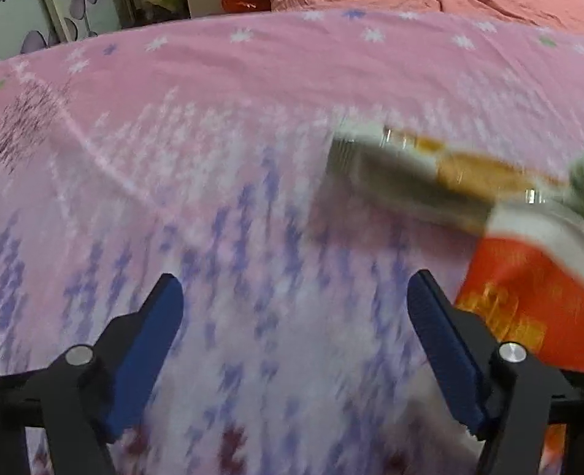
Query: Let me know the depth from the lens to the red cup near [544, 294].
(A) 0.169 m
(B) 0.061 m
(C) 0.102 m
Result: C
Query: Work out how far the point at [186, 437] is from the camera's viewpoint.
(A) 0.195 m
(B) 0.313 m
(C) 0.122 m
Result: C
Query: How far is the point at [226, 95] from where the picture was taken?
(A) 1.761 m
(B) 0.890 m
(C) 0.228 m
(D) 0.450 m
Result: C
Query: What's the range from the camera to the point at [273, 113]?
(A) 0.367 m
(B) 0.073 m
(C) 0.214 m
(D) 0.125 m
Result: C
